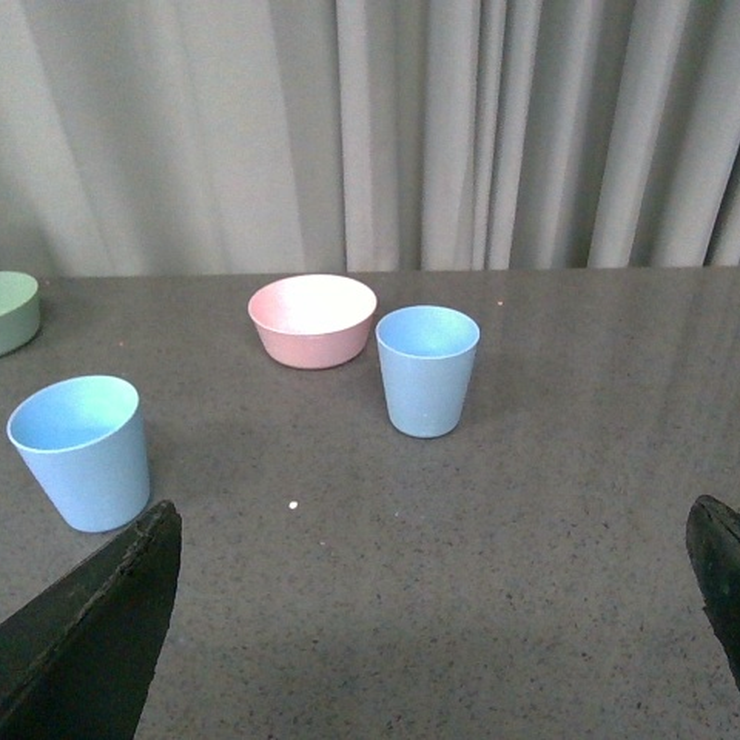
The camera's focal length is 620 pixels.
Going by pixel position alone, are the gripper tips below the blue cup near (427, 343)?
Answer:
Yep
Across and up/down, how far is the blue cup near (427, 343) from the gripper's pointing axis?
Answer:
2.8 centimetres right and 15.3 centimetres down
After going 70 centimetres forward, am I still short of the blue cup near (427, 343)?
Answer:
Nope
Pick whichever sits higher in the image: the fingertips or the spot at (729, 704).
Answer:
The fingertips
